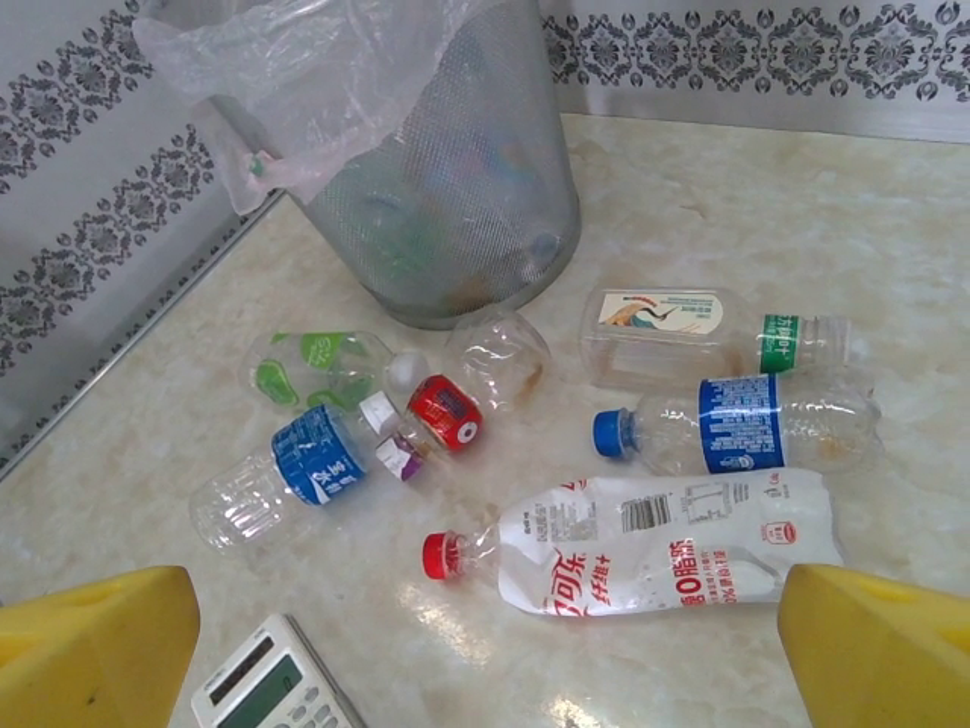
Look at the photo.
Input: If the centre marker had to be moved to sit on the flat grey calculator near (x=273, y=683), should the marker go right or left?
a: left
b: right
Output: a
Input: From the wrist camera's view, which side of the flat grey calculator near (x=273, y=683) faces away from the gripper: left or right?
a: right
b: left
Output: b
